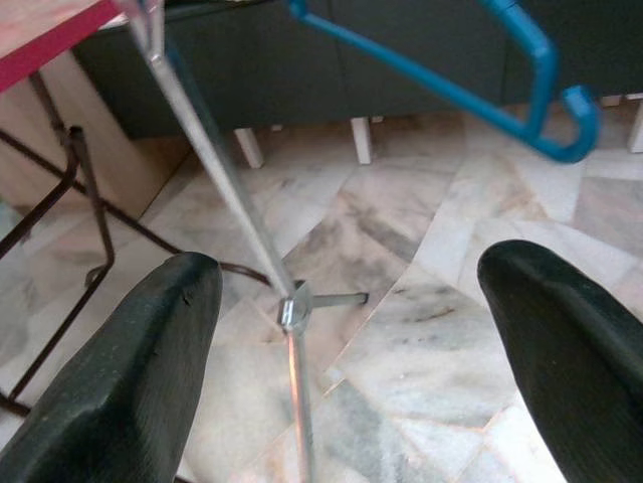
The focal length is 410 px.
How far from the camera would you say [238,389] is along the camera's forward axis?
2.857ft

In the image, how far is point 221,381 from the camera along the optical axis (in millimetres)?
892

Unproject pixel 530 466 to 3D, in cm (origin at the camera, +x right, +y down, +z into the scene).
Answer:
(33.4, 36.8, 66.3)

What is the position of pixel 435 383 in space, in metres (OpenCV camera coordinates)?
(0.210, 0.276, 0.786)

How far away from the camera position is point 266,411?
0.824m

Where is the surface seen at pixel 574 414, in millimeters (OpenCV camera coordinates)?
(42, 29, 68)

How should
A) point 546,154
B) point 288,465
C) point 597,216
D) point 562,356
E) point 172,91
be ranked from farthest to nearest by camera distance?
point 597,216 > point 288,465 > point 172,91 > point 546,154 > point 562,356

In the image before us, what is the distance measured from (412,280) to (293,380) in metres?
0.438

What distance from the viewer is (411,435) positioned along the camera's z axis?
0.735 m

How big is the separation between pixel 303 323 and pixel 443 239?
0.532m

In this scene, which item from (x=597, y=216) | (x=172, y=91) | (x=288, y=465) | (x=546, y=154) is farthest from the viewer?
(x=597, y=216)

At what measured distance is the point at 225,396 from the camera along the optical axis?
2.844 ft

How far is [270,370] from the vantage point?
882mm

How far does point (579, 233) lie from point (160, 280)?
41.58 inches

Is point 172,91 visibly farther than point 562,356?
Yes

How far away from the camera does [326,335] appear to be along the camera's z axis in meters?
0.910

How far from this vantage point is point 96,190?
828mm

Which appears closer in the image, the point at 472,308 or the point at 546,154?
the point at 546,154

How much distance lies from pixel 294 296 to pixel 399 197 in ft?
2.130

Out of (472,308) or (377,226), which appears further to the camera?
(377,226)

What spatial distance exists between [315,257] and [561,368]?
1.008m

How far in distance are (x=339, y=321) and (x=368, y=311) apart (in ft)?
0.230

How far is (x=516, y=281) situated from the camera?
0.084 metres
